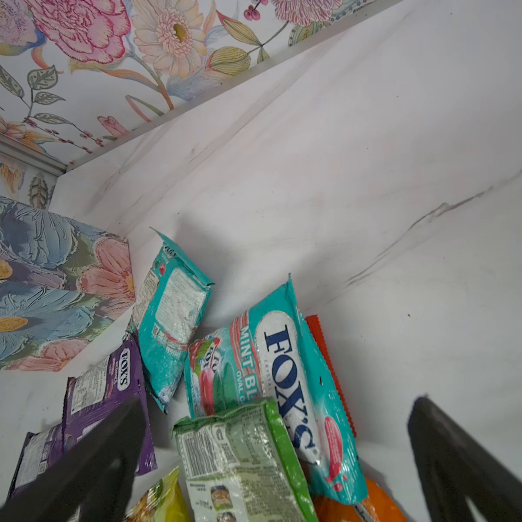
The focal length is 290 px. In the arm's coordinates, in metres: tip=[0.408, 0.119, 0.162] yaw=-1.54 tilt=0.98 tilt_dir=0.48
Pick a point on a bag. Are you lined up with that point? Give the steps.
Bag: pixel (260, 357)
Spot straight below the gripper: (382, 389)
Error right in the image ≈ -0.076 m
Error up in the image ≈ 0.021 m
Image right, in the arm's axes = (cos(yaw), sin(yaw)) = (cos(-1.54), sin(-1.54)) = (0.031, -1.000)
Image up, in the arm's axes = (-sin(yaw), cos(yaw)) = (1.000, 0.031)
Move = error right * image right + error up * image up = -0.076 * (0.031, -1.000) + 0.021 * (1.000, 0.031) = (0.019, 0.077) m
Goal = tip + move = (0.408, 0.119) + (0.019, 0.077) = (0.427, 0.196) m
Distance to move = sqrt(0.019^2 + 0.077^2) = 0.079 m
Lined up (within 0.02 m)? 0.079 >= 0.02, so no
